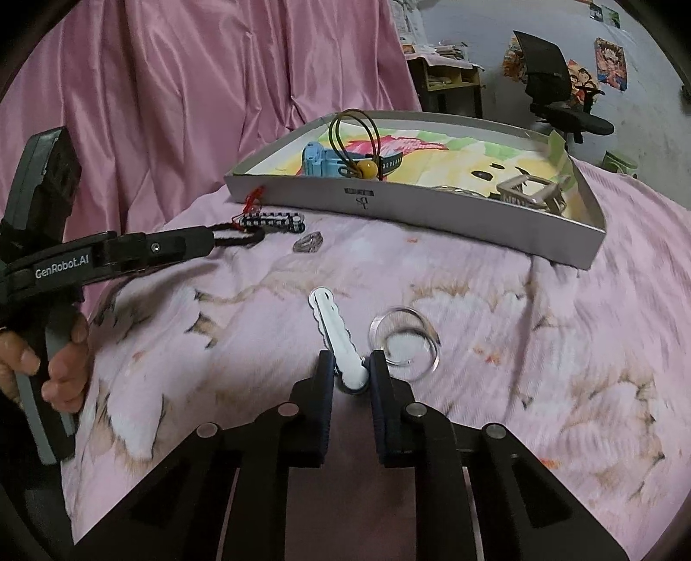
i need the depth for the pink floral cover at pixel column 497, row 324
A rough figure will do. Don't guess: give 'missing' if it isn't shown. 5 in
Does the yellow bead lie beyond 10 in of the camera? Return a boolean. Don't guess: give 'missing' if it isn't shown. false
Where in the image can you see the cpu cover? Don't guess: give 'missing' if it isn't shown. missing
